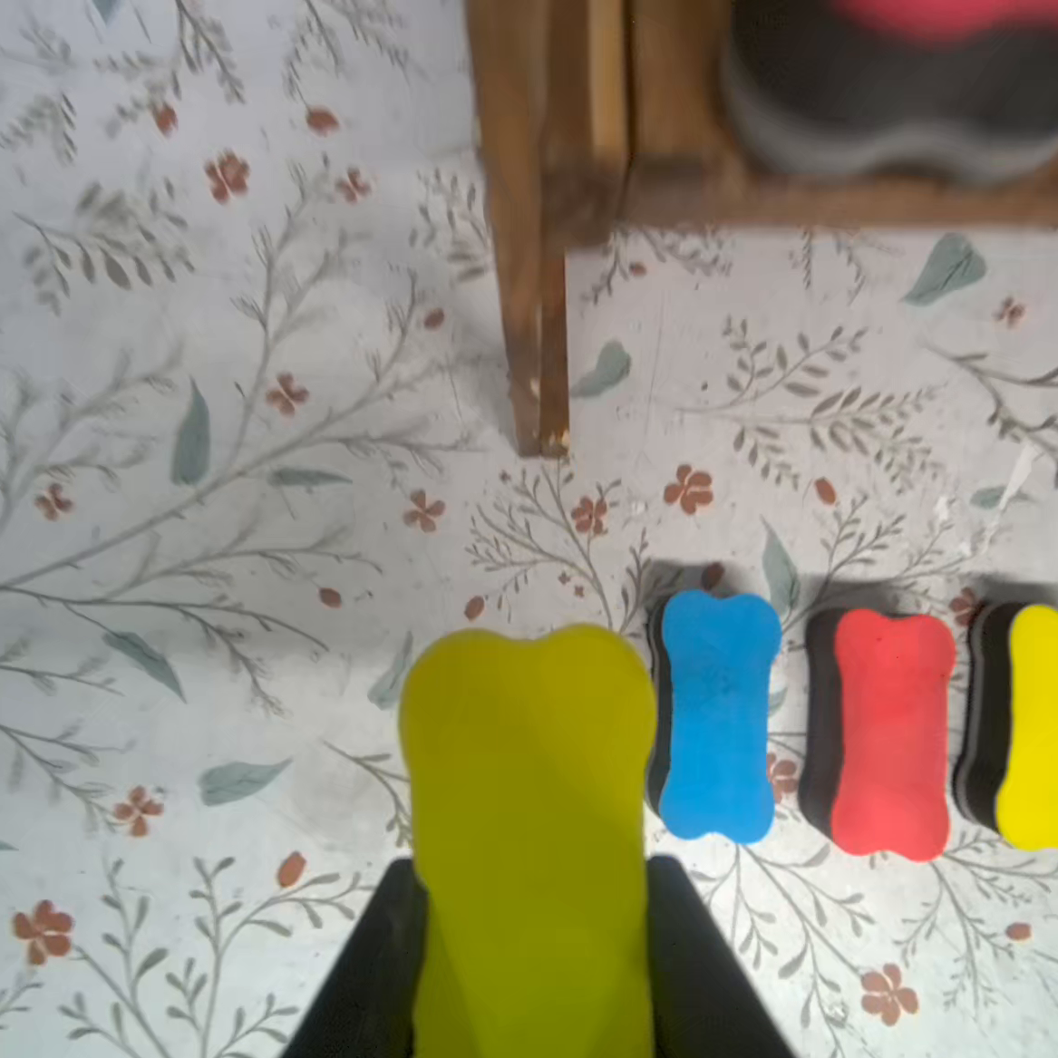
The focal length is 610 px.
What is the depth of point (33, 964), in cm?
19.8
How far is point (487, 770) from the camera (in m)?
0.076
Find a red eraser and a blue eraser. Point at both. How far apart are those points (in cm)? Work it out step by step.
Red eraser: pixel (892, 655), depth ~ 18.9 cm
Blue eraser: pixel (717, 636), depth ~ 18.9 cm
Difference across the image ~ 5.4 cm
Depth difference = 18.9 - 18.9 = 0.0 cm
Straight-line distance = sqrt(difference across the image**2 + depth difference**2) = sqrt(5.4**2 + 0.0**2) = 5.4 cm
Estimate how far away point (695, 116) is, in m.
0.066
